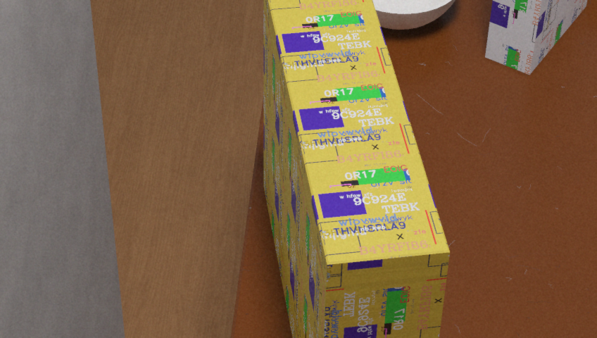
> For this image, determine the depth of the spot at (406, 274). Use centimetres.
66.2 centimetres
> How far is the spot at (406, 274) from the spot at (473, 330) (centimetres)?
18.1 centimetres
> Could you tell me how far apart the spot at (179, 109) and the spot at (397, 162) really are (centimetres)?
157.8 centimetres
> The spot at (473, 330) or the spot at (179, 109): which one is farther away from the camera?
the spot at (179, 109)
> If I'm looking through this camera, how far away is the spot at (325, 182) (centimetres)?
68.6 centimetres
> Check: the spot at (397, 162) nearer than 100 centimetres to camera? Reply YES or NO.
YES
> Where along the depth axis is the spot at (331, 53), counting from the camera (centimetres)?
75.4 centimetres
> Could you estimate how far the spot at (109, 29) is from the camera (centimetres)?
239.4 centimetres
